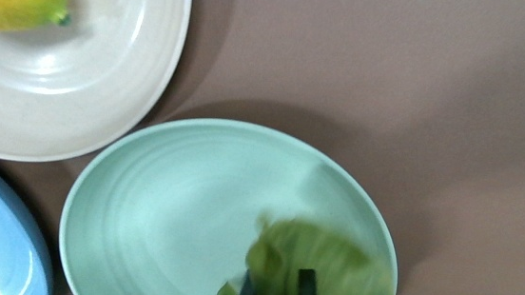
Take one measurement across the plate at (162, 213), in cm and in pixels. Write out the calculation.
True span ≈ 18.1 cm
Edge pixels: (60, 247), (367, 193)
Span in pixels = √((367 - 60)² + (247 - 193)²) = 312 px
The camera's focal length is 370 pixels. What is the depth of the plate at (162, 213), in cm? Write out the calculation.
Distance from the camera = focal length × true span / span in pixels = 370 × 18.1 / 312 = 21.5 cm
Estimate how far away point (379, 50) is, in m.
0.188
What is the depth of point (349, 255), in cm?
16.6
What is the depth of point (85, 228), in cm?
22.0
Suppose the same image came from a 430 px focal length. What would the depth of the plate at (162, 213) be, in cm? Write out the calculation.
Distance from the camera = focal length × true span / span in pixels = 430 × 18.1 / 312 = 24.9 cm
